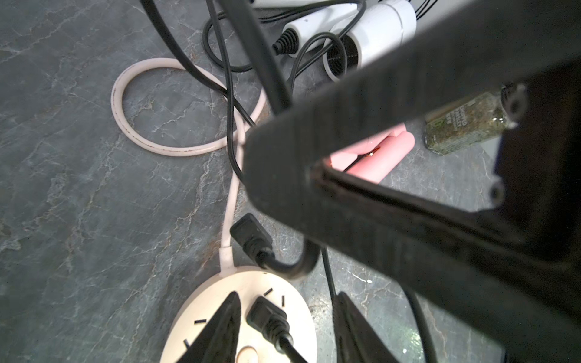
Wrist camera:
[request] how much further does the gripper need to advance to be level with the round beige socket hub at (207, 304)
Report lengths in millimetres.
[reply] Still 27 millimetres.
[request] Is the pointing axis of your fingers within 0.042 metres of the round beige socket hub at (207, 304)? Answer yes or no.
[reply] no
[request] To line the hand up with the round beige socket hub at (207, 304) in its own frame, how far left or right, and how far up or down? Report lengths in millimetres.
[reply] The gripper should go 55 millimetres left and 44 millimetres down.
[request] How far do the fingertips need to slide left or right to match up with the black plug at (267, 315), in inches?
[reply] Maybe 0.6 inches left.
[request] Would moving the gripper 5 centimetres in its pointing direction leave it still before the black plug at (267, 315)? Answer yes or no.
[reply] no
